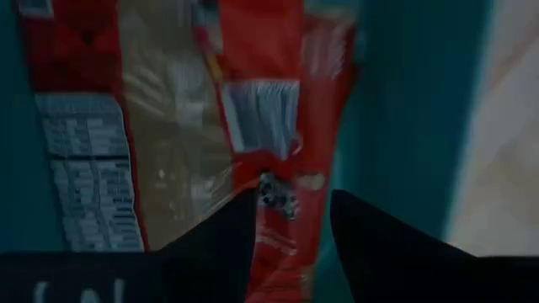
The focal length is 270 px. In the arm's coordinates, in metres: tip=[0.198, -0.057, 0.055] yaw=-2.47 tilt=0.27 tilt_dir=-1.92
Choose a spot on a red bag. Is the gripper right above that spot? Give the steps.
Red bag: pixel (252, 109)
Going straight down, the gripper lands at: (281, 183)
Error right in the image ≈ -0.014 m
Error up in the image ≈ 0.035 m
Image right, in the arm's axes = (cos(yaw), sin(yaw)) = (cos(-2.47), sin(-2.47)) = (-0.783, -0.622)
Image up, in the arm's axes = (-sin(yaw), cos(yaw)) = (0.622, -0.783)
Move = error right × image right + error up × image up = -0.014 × (-0.783, -0.622) + 0.035 × (0.622, -0.783) = (0.033, -0.019) m
New position = tip + move = (0.198, -0.057) + (0.033, -0.019) = (0.231, -0.076) m
Length of the move = √(0.033² + (-0.019)²) = 0.038 m
Lined up (within 0.02 m)? 0.038 ≥ 0.02, so no
